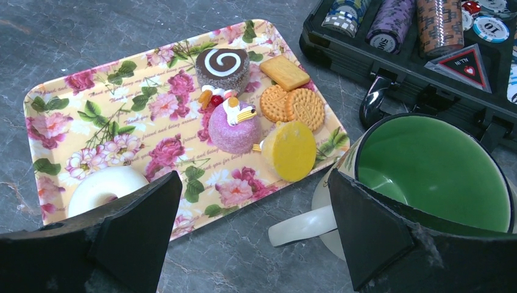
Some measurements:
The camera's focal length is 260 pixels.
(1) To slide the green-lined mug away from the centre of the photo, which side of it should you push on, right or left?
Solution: left
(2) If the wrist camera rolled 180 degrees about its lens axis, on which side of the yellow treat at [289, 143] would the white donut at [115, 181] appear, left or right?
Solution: right
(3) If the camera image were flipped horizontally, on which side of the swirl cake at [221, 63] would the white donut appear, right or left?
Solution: right
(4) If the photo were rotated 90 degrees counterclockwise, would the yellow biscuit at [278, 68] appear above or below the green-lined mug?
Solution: below
